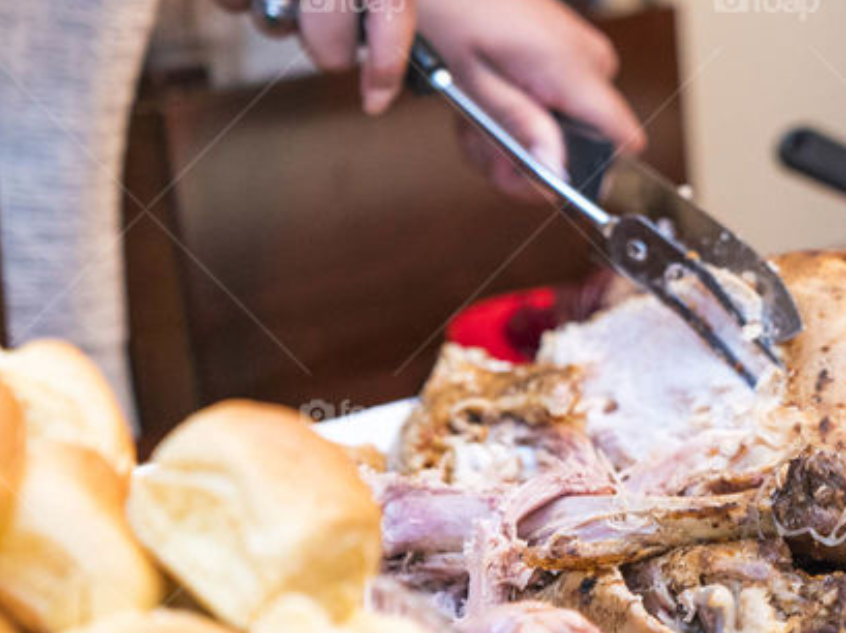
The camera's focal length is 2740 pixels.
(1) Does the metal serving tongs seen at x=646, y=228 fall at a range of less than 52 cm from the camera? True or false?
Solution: False.
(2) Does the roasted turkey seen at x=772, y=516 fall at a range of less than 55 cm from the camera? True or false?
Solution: False.
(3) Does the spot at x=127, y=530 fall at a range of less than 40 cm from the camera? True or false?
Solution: False.
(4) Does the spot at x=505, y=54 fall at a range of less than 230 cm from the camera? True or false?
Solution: True.
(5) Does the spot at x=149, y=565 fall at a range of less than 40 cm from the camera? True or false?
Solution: False.
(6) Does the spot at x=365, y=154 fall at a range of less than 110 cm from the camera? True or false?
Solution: False.
